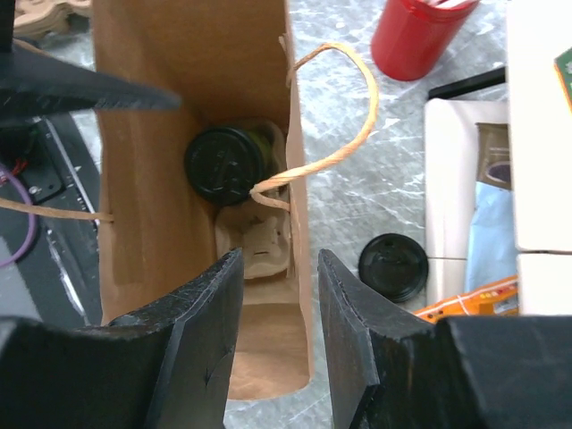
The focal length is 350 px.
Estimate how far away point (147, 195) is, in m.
0.261
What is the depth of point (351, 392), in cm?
6.9
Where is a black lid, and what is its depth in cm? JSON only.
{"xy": [394, 264], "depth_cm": 47.3}
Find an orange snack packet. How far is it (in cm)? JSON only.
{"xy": [495, 298], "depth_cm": 40.8}
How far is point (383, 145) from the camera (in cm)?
52.4
